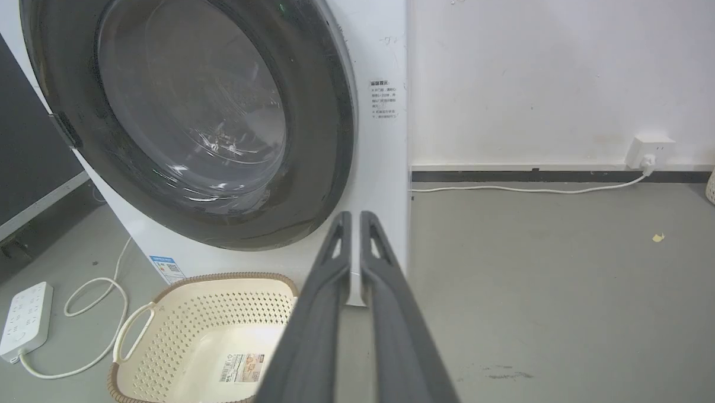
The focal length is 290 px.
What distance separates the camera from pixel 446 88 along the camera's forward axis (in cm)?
84.2

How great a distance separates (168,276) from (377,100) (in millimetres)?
677

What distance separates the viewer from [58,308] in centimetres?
74.1

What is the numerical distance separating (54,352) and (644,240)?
146.9 centimetres

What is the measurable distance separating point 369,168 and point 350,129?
9.1 cm

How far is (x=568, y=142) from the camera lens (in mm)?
870

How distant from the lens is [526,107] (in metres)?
0.833

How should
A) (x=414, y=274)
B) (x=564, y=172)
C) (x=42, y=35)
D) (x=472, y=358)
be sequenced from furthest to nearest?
(x=564, y=172), (x=414, y=274), (x=472, y=358), (x=42, y=35)

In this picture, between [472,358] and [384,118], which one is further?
[472,358]

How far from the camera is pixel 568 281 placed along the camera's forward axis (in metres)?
0.656

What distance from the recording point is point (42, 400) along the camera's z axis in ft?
1.763

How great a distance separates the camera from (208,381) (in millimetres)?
547

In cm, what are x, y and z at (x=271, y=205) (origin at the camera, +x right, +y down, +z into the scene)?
(-13.0, 0.6, 43.0)

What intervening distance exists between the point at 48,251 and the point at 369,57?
4.369ft

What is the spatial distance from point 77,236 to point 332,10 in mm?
1284

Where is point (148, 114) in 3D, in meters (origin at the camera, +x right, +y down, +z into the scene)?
(-0.352, -0.147, 0.469)

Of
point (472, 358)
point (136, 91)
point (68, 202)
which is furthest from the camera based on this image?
point (68, 202)

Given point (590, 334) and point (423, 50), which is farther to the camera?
point (423, 50)

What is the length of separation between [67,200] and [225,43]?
4.279 ft

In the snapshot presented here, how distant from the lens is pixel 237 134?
45.6cm

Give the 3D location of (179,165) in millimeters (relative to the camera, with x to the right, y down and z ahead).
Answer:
(-319, -65, 507)

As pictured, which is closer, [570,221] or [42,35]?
[42,35]

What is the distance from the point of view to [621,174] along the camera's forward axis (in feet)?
2.879
